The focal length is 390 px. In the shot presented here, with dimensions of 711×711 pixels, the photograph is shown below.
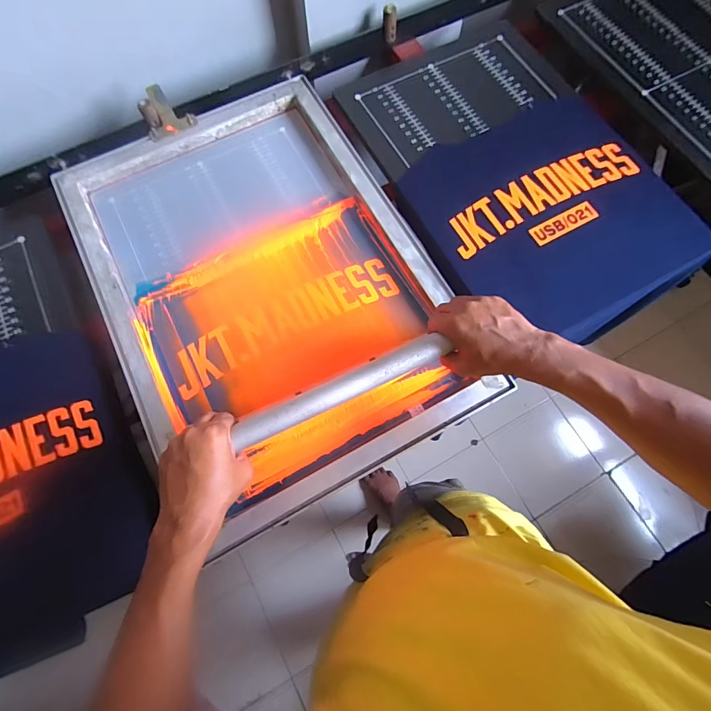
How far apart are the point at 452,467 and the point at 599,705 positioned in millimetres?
1145

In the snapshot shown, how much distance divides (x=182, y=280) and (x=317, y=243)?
22.0 centimetres

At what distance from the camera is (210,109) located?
673mm

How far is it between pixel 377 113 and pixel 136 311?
540 millimetres

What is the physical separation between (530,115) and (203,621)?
1.538 meters

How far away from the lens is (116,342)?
1.803 feet

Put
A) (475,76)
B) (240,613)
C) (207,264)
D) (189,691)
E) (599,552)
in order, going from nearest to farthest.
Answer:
(189,691) → (207,264) → (475,76) → (240,613) → (599,552)

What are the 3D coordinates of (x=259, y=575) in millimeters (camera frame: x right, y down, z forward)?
(-304, 697, 1222)

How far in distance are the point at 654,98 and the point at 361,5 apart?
550mm

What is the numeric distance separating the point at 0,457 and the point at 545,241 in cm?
85.7

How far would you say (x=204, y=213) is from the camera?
0.648 metres

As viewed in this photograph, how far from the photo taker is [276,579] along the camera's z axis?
122.3cm

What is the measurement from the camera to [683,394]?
1.106ft

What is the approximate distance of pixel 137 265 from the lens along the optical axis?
0.611 meters

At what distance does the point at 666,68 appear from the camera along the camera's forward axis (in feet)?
2.300

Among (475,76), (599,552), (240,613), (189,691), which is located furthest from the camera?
(599,552)

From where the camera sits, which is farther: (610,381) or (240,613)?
(240,613)

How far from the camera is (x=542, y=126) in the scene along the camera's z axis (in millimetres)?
682

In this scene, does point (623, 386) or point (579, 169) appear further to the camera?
point (579, 169)

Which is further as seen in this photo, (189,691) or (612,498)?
(612,498)

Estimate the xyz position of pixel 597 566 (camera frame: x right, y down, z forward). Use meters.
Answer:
(0.835, 0.728, 1.331)

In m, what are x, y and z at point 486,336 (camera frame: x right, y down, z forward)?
(0.137, -0.020, 0.403)

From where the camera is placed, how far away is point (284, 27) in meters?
0.731
